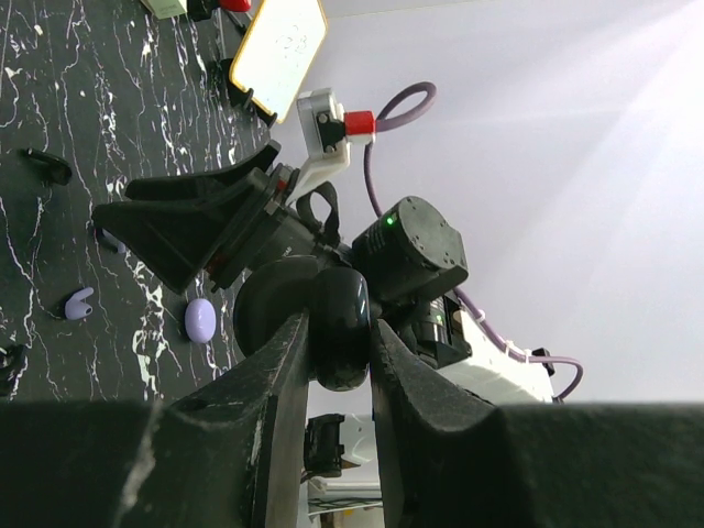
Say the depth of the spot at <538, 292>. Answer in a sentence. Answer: The spot at <538, 292> appears at a camera distance of 87.6 centimetres.
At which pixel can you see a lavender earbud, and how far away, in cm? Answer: <77, 304>, 30.3 centimetres
